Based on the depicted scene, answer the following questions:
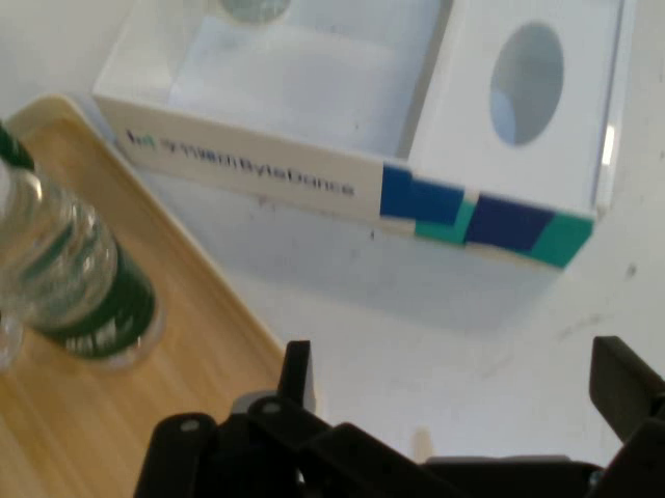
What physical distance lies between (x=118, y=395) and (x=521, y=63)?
0.314 metres

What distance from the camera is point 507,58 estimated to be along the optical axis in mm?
386

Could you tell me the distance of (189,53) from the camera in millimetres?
478

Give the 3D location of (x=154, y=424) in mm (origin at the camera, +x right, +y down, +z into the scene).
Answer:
(-104, 103, 369)

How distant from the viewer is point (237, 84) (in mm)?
466

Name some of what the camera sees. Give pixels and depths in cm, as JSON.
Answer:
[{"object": "box", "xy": [261, 174], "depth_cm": 40.0}, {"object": "tray", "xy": [136, 416], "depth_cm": 37.2}]

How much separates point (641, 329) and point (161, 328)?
11.40 inches

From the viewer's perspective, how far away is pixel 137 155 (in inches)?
16.79

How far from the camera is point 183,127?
0.376 meters

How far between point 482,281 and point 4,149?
0.977 ft

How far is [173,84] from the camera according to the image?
465 mm

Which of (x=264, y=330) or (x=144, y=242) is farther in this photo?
(x=144, y=242)

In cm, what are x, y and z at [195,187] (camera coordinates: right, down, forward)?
(-9.5, -4.2, 43.5)

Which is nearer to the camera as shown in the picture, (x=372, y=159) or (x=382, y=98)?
(x=372, y=159)

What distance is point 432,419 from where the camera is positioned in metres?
0.365

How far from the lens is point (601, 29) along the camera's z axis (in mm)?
384

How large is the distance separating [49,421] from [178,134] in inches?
7.38

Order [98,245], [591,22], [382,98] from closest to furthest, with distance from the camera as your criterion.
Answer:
1. [98,245]
2. [591,22]
3. [382,98]
